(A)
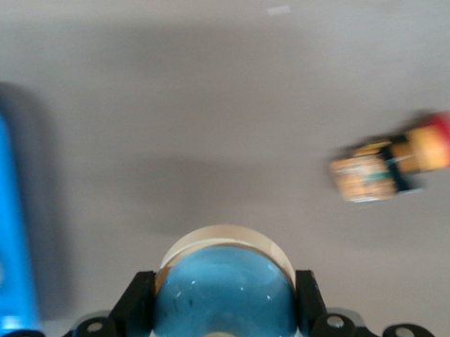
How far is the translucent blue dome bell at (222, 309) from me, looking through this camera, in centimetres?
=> 13.4cm
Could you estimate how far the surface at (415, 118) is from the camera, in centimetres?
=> 24.2cm
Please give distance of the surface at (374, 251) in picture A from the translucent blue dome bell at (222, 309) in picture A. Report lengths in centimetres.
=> 19.1cm
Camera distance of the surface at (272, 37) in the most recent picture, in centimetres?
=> 23.8cm
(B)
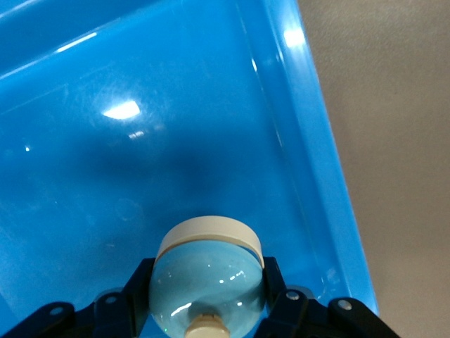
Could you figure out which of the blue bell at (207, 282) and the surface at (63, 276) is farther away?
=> the surface at (63, 276)
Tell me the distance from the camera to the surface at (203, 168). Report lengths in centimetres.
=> 17.3cm
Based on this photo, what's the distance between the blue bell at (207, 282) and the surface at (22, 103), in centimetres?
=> 16.6cm
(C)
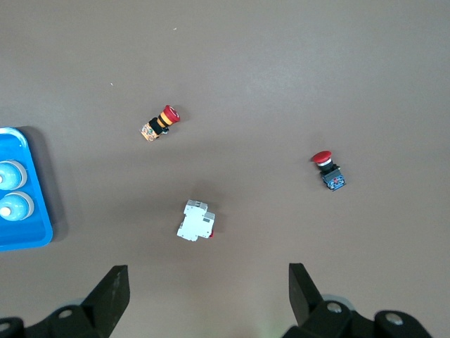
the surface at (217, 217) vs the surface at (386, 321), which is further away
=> the surface at (217, 217)
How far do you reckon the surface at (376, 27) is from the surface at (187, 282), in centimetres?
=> 67.0cm
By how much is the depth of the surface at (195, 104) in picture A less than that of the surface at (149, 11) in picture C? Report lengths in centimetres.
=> 25.3cm
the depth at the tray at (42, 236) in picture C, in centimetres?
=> 60.1cm
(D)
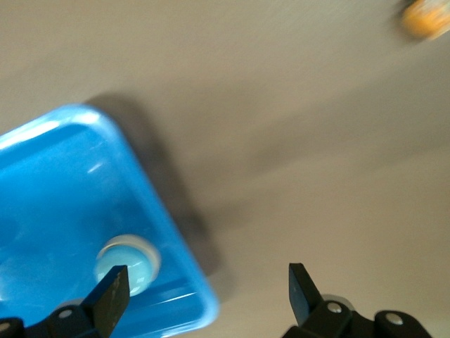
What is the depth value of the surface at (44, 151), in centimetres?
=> 25.5cm
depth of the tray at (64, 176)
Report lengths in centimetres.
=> 26.5cm
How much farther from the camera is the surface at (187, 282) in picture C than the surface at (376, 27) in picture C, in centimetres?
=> 13.4cm
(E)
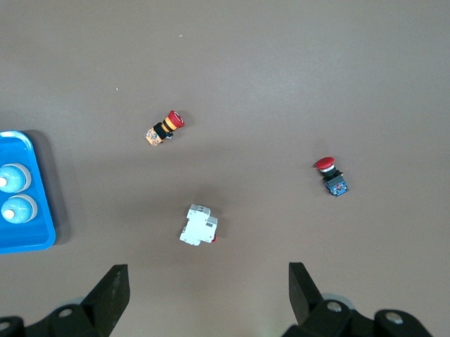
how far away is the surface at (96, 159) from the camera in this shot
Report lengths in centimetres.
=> 58.5cm
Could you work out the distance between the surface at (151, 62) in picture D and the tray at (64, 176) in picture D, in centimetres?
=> 14.2cm
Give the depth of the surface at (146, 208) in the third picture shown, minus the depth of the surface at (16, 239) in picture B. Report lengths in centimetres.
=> 40.1cm
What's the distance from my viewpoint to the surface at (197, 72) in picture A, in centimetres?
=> 25.3cm
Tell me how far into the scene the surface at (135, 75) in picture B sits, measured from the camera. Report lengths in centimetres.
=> 16.3cm
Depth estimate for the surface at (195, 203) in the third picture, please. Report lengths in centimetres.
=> 57.7cm
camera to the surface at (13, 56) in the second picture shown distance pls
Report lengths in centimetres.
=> 16.2cm
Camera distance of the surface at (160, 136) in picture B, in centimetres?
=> 17.1cm
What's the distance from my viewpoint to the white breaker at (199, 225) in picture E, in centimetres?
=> 57.1cm
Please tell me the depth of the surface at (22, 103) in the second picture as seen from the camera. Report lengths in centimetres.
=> 17.6cm
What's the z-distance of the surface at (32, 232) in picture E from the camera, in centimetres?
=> 61.7cm
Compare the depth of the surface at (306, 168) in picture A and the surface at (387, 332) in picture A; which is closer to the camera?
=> the surface at (387, 332) in picture A
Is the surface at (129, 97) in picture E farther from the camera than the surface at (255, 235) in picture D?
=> yes
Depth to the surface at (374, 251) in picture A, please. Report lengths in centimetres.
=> 28.3cm
